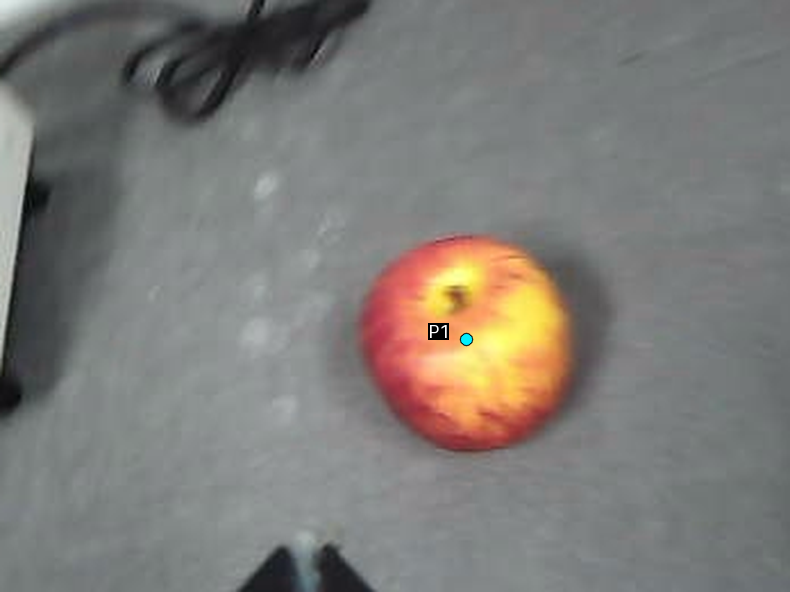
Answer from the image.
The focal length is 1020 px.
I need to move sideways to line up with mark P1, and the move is 5.5 cm right.
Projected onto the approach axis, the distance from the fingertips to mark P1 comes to 21.7 cm.
